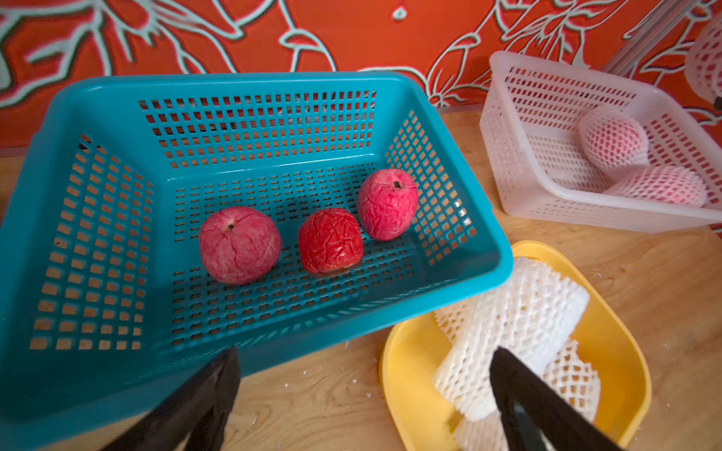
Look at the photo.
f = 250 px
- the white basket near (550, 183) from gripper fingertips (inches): 11.0
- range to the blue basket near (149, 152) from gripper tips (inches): 12.5
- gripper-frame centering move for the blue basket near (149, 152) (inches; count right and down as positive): (-9.2, -0.9)
